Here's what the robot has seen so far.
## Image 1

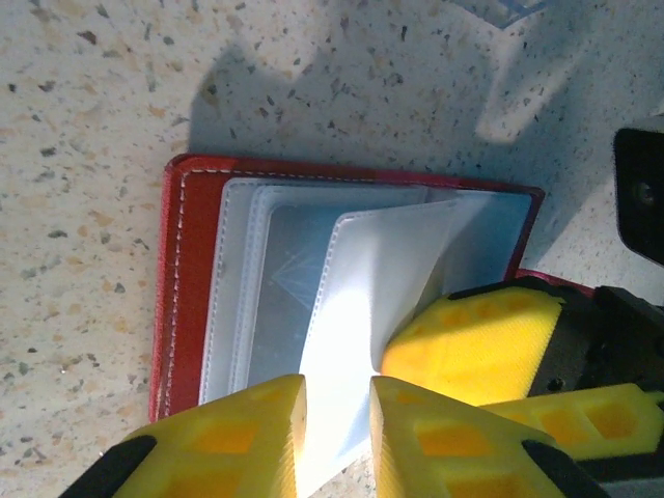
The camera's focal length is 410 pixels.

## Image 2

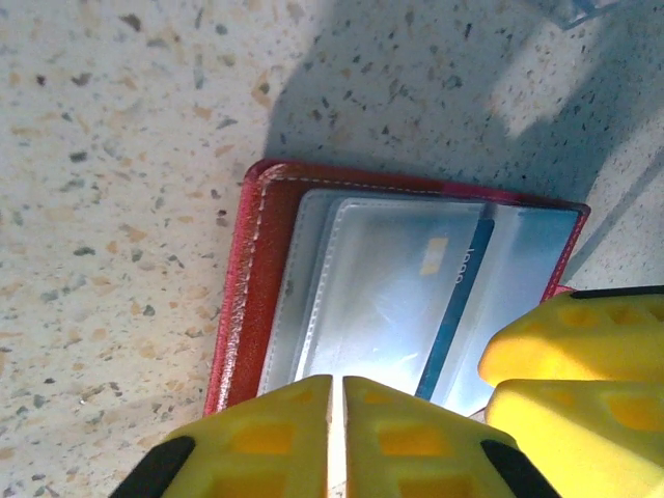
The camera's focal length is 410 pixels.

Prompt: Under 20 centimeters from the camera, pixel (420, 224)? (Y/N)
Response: Y

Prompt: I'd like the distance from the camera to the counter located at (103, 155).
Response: 6.3 centimeters

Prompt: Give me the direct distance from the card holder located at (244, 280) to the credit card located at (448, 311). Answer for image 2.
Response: 7.5 centimeters

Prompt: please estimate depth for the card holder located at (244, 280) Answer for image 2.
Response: 8.1 centimeters

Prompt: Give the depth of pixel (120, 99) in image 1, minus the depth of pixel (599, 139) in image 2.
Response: -8.8 centimeters

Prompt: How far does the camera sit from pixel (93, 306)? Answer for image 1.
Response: 8.7 centimeters

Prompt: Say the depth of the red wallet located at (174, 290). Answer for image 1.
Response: 8.9 centimeters

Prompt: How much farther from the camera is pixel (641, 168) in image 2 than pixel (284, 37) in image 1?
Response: 11.7 centimeters

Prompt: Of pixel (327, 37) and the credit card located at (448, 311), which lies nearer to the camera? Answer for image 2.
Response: pixel (327, 37)

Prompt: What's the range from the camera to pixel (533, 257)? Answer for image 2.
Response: 15.3 centimeters

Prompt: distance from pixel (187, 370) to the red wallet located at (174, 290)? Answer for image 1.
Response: 2.2 centimeters

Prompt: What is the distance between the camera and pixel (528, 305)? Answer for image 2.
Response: 16.8 centimeters

